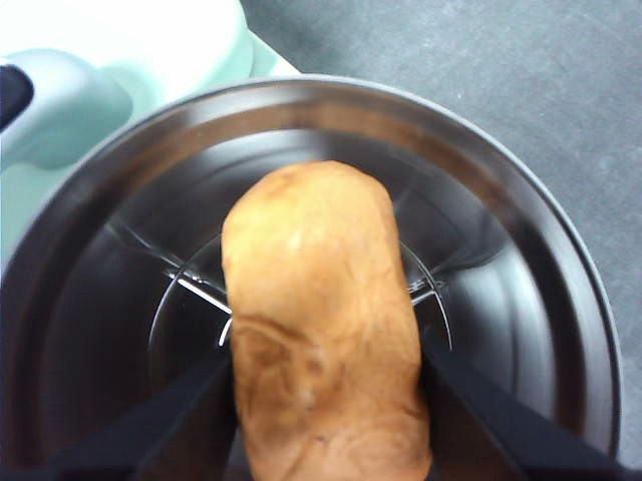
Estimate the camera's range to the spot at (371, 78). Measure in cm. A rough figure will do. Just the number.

26

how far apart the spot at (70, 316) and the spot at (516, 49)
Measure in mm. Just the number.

270

